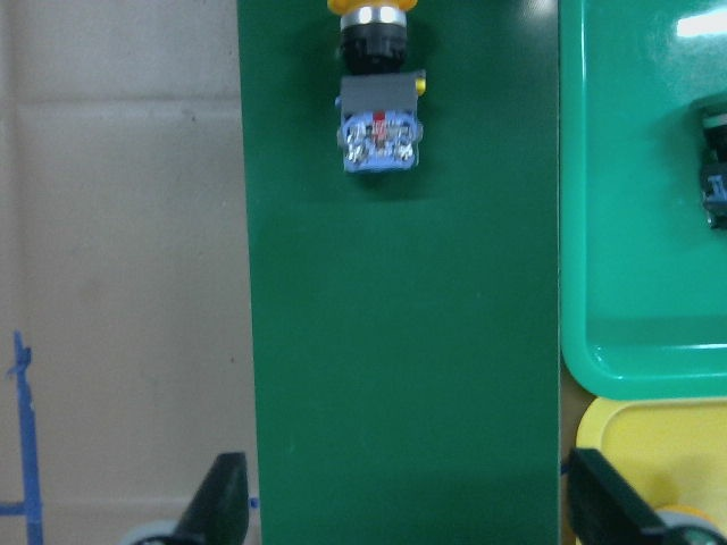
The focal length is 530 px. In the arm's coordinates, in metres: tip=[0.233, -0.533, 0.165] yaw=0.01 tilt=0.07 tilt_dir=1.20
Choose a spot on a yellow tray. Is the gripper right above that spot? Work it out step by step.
Yellow tray: pixel (667, 445)
Going straight down, the gripper lands at: (386, 387)
Offset right in the image ≈ 0.179 m
Offset up in the image ≈ -0.059 m
Image right, in the arm's axes = (cos(yaw), sin(yaw)) = (cos(0.01), sin(0.01)) = (1.000, 0.010)
Image up, in the arm's axes = (-sin(yaw), cos(yaw)) = (-0.010, 1.000)
Move = offset right × image right + offset up × image up = 0.179 × (1.000, 0.010) + (-0.059) × (-0.010, 1.000) = (0.180, -0.057) m
Target = tip + move = (0.233, -0.533) + (0.180, -0.057) = (0.413, -0.590) m
Distance to move = √(0.180² + (-0.057)²) = 0.189 m
Lined up (within 0.02 m)? 0.189 ≥ 0.02, so no
